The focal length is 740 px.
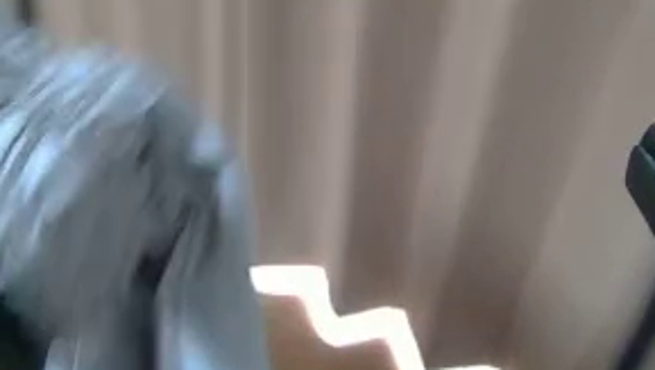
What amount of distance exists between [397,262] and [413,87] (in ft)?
1.05

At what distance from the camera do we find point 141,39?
3.464 feet

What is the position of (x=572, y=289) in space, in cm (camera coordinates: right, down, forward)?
(31.8, 13.6, 97.1)

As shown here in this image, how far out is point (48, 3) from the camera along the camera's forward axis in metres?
1.14

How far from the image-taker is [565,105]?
2.651 ft

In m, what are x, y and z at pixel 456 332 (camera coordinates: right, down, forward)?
(0.194, 0.224, 1.128)

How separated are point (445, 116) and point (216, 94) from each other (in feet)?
1.15

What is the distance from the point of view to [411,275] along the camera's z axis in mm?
1133

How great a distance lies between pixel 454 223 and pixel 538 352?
243 millimetres

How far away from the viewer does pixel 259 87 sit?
3.264 ft

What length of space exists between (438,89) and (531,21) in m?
0.15

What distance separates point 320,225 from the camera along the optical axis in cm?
112.9

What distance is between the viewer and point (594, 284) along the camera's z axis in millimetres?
946

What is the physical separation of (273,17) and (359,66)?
0.429ft

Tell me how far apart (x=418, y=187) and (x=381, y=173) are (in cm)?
5.7

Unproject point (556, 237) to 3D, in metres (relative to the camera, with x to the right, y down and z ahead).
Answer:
(0.284, 0.065, 0.930)

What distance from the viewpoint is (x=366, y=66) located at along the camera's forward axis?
0.88 m

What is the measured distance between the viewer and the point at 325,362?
113.2cm
